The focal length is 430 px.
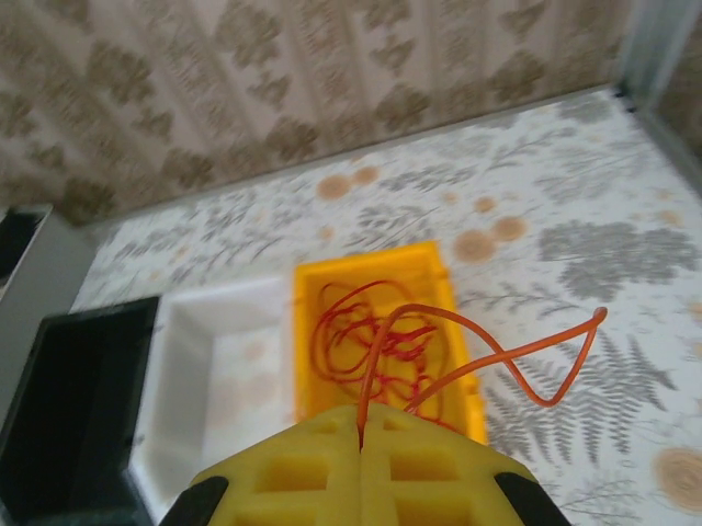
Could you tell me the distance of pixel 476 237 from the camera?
42.8 cm

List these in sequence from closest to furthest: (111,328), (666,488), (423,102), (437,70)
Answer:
1. (666,488)
2. (111,328)
3. (437,70)
4. (423,102)

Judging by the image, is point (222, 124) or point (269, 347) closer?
point (269, 347)

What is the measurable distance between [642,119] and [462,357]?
0.373 m

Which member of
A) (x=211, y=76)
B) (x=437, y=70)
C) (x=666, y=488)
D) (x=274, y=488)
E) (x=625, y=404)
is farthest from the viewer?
(x=437, y=70)

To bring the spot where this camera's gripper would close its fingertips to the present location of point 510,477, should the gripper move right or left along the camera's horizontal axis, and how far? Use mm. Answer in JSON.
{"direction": "right", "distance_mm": 21}

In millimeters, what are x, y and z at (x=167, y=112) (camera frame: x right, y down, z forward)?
(-212, -171, 483)

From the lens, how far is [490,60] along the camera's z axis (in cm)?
48.8

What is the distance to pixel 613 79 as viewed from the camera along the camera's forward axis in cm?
52.6

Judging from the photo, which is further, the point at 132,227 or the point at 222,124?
the point at 132,227

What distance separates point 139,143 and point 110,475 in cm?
36.0

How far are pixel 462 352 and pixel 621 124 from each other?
354 mm

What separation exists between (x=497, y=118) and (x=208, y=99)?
1.107 feet

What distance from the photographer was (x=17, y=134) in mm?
478

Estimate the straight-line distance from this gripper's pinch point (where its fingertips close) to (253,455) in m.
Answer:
0.030

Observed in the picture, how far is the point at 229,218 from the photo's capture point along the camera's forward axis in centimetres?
51.7

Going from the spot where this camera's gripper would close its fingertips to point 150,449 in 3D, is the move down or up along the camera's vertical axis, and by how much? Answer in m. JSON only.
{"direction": "down", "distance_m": 0.099}

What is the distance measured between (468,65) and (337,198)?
21.6 cm

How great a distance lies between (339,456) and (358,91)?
19.12 inches

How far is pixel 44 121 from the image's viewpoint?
0.469m

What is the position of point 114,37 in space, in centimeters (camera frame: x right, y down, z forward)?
(-23.3, -21.9, 41.1)

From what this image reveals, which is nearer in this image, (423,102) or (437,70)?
(437,70)

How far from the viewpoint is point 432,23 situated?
445 mm

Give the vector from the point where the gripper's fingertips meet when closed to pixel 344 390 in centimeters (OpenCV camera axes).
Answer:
(-0.9, 7.1, 26.4)

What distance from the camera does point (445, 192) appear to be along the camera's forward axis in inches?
18.44

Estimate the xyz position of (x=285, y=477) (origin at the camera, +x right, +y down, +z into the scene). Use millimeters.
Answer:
(-12, 37, 72)

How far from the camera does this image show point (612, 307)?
1.184 ft
